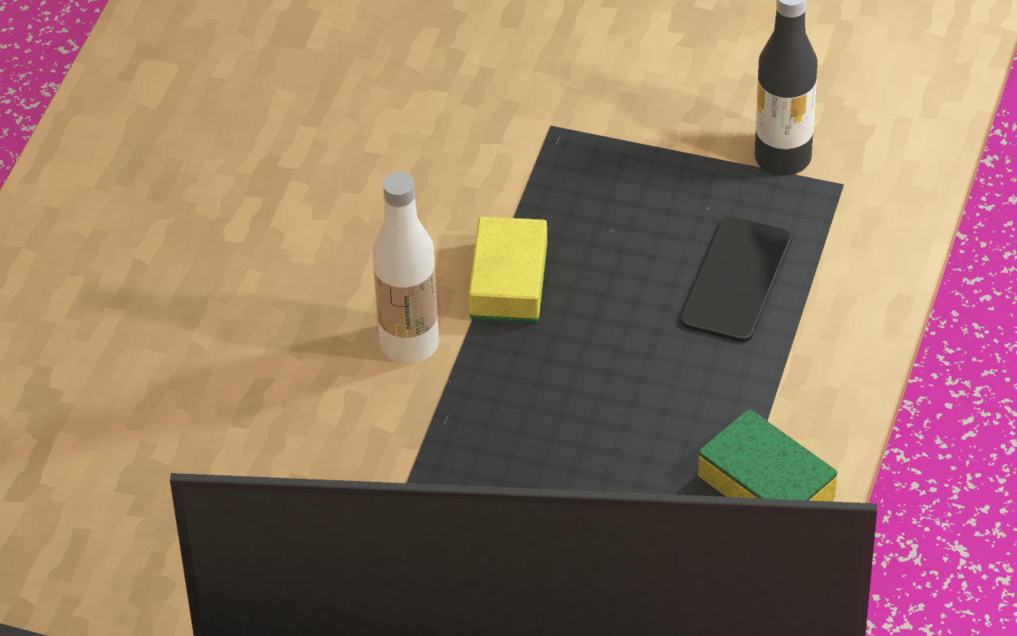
| the sponge at [508, 269] range from camera | 11.6 ft |
| depth diff point [890, 450] - the bottle at [404, 277] | 3.1 ft |
| point [566, 487] depth value | 11.1 ft |
| point [293, 223] distance from lens | 11.9 ft |
| point [48, 10] to the bottle at [404, 277] straight line | 5.4 ft |
| distance from camera to the phone at [736, 278] | 11.7 ft |
